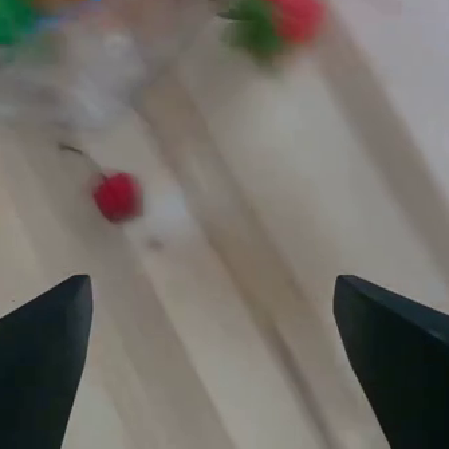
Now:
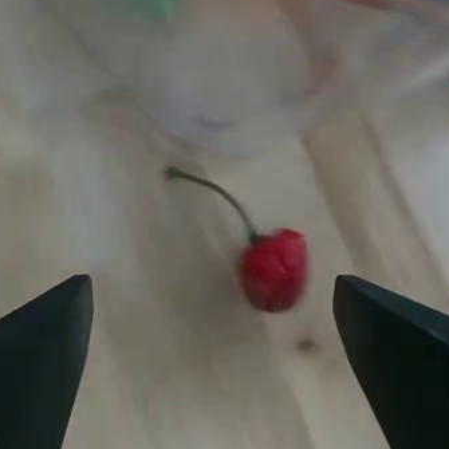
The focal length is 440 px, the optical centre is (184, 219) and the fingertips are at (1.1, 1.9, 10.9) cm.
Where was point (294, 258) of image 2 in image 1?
[129, 190]
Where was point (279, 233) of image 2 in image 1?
[117, 176]
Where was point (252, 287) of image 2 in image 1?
[105, 209]
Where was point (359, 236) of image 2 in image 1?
[185, 172]
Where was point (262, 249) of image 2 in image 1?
[107, 186]
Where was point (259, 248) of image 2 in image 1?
[106, 185]
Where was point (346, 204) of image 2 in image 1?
[175, 152]
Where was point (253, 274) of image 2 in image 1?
[103, 201]
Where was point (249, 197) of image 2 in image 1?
[110, 155]
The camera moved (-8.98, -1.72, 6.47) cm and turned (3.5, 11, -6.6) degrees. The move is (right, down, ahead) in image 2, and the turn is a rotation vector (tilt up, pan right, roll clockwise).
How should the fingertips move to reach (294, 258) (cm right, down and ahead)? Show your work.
Same point in image 1: (129, 190)
Lens distortion: small
With the camera's turn undone = (129, 190) rotated by (-3.5, -11, 6.6) degrees = (43, 205)
Parallax in x = 43 − 294 = -251 px
Pixels from centre = 43 − 184 = -141 px
Depth = (focal length × move right − pixels from centre × move ahead) ÷ parallax = (440 × (-8.98) − (-141) × 6.47) ÷ (-251) = (-3951.2 − (-912.27)) ÷ (-251) = -3038.93 ÷ (-251) = 12.1 cm
Right of the camera = (x − centre x) × depth ÷ focal length = (294 − 184) × 12.1 ÷ 440 = 3.0 cm
Down from the camera = (y − centre y) × depth ÷ focal length = (258 − 219) × 12.1 ÷ 440 = 1.1 cm
Offset = (right, down, depth) − fingertips = (3.0, 1.1, 12.1) − (1.1, 1.9, 10.9) = (1.9, -0.8, 1.2) cm
Between the fingers? maybe
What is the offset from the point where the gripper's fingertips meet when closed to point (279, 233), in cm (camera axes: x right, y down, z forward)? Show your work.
Same point in image 1: (117, 176)
Lens distortion: small
With the camera's turn undone = (117, 176) rotated by (-3.5, -11, 6.6) degrees = (32, 189)
Parallax in x = 32 − 279 = -247 px
Pixels from centre = 32 − 184 = -152 px
Depth = (focal length × move right − pixels from centre × move ahead) ÷ parallax = (440 × (-8.98) − (-152) × 6.47) ÷ (-247) = (-3951.2 − (-983.44)) ÷ (-247) = -2967.76 ÷ (-247) = 12.0 cm
Right of the camera = (x − centre x) × depth ÷ focal length = (279 − 184) × 12.0 ÷ 440 = 2.6 cm
Down from the camera = (y − centre y) × depth ÷ focal length = (233 − 219) × 12.0 ÷ 440 = 0.4 cm
Offset = (right, down, depth) − fingertips = (2.6, 0.4, 12.0) − (1.1, 1.9, 10.9) = (1.5, -1.5, 1.1) cm
Between the fingers? no
